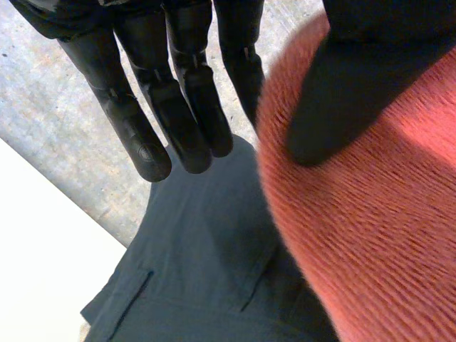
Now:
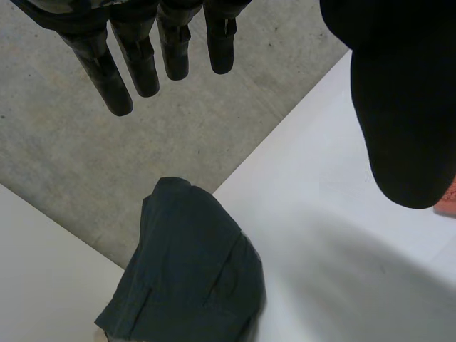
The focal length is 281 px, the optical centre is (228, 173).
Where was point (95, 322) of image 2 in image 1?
[82, 313]
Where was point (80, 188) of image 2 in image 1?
[88, 150]
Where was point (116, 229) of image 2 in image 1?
[126, 203]
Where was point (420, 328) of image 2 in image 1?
out of view
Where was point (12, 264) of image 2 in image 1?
out of view
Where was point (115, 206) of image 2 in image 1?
[126, 176]
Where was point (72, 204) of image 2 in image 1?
[77, 168]
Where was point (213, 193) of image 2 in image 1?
hidden
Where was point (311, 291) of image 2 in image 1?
out of view
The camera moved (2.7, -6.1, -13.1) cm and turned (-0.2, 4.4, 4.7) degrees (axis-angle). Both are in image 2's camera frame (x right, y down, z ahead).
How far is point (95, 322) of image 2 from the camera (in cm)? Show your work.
In image 1: (82, 313)
Lens distortion: small
Without the rotation = (82, 313) rotated by (0.2, -4.4, -4.7) degrees = (66, 331)
Shift in x = 66 − 95 = -29 px
Pixels from centre = 66 − 228 = -162 px
Depth = (focal length × move right − pixels from centre × move ahead) ÷ shift = (281 × 2.7 − (-162) × (-13.1)) ÷ (-29) = (758.7 − 2122.2) ÷ (-29) = -1363.5 ÷ (-29) = 47.0 cm
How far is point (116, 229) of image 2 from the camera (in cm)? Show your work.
In image 1: (126, 203)
Lens distortion: small
Without the rotation = (126, 203) rotated by (0.2, -4.4, -4.7) degrees = (104, 212)
Shift in y = 212 − 229 = -17 px
Pixels from centre = 212 − 173 = 39 px
Depth = (focal length × move down − pixels from centre × move ahead) ÷ shift = (281 × (-6.1) − 39 × (-13.1)) ÷ (-17) = (-1714.1 − (-510.9)) ÷ (-17) = -1203.2 ÷ (-17) = 70.8 cm
